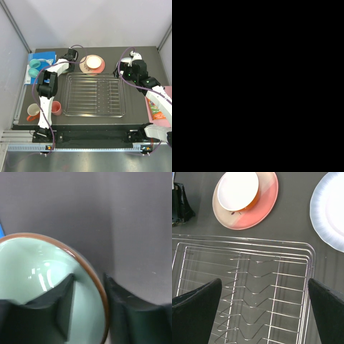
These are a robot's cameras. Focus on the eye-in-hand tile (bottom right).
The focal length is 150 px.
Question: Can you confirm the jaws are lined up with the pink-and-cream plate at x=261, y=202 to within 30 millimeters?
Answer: No.

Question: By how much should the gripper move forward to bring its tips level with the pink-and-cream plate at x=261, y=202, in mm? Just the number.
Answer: 298

